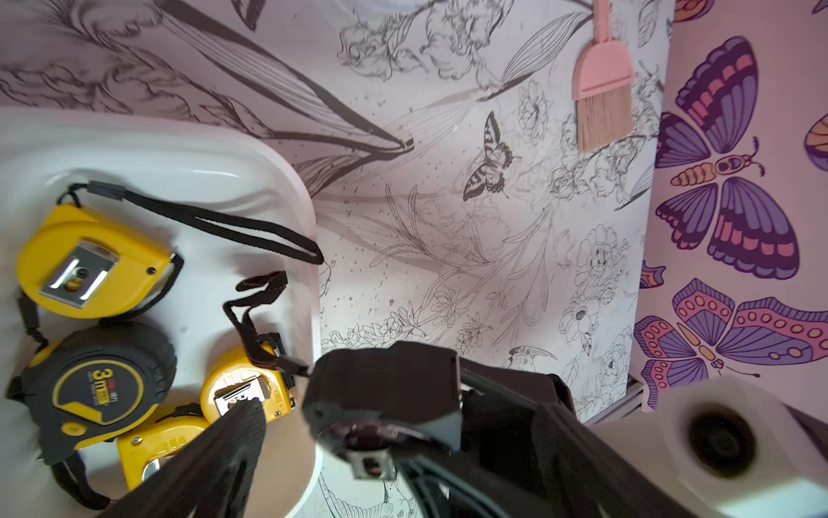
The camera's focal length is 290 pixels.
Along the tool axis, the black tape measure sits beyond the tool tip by 0.053 meters.
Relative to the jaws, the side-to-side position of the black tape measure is 0.174 meters to the left.
